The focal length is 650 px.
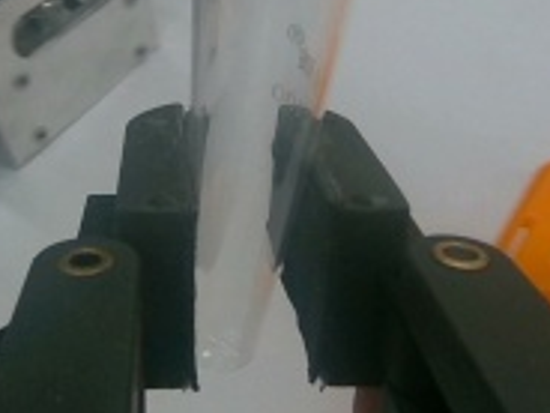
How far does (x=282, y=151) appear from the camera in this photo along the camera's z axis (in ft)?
0.269

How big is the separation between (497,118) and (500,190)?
0.135ft

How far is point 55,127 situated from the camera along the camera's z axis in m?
0.284

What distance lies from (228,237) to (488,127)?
218 millimetres

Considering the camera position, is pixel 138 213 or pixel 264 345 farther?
pixel 264 345

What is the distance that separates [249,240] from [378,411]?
28 millimetres

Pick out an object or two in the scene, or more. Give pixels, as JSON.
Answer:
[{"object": "clear glass test tube", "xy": [270, 64]}]

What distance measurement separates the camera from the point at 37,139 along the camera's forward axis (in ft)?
0.910

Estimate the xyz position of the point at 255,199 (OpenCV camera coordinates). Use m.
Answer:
(-0.003, -0.001, 0.087)

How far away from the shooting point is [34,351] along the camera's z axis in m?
0.059

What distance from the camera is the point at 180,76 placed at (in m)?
0.313

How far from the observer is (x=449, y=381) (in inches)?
2.64

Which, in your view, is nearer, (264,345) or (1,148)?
(264,345)

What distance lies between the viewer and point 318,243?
0.281 feet

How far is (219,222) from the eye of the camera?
9.0 cm

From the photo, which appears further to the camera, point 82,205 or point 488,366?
point 82,205

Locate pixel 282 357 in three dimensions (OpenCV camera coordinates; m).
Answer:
(0.002, 0.049, 0.218)

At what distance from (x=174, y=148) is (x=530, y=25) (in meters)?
0.283
